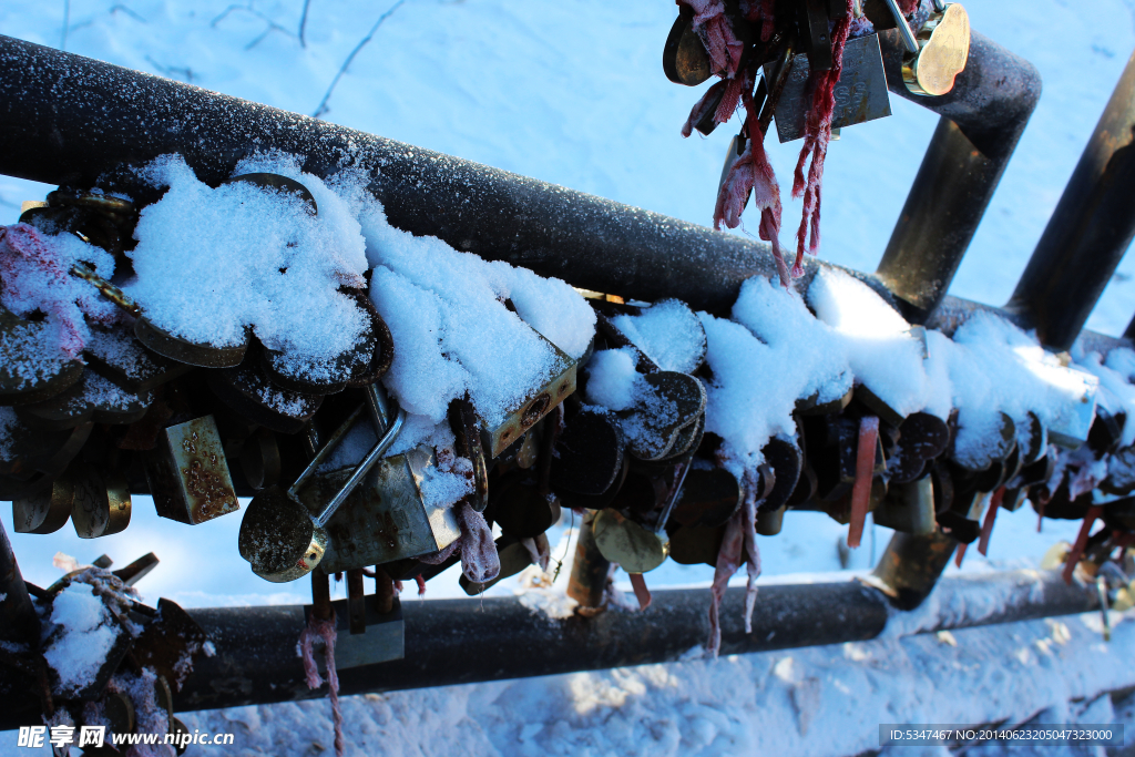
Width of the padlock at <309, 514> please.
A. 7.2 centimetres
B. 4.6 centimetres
B
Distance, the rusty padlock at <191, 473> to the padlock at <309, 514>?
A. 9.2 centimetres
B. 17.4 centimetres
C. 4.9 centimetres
C
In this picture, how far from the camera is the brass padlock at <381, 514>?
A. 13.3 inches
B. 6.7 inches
A
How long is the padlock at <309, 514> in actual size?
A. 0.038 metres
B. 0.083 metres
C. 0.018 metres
B
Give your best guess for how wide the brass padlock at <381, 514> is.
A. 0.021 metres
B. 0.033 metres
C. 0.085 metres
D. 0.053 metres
D
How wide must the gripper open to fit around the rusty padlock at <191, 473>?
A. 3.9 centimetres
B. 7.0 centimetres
A
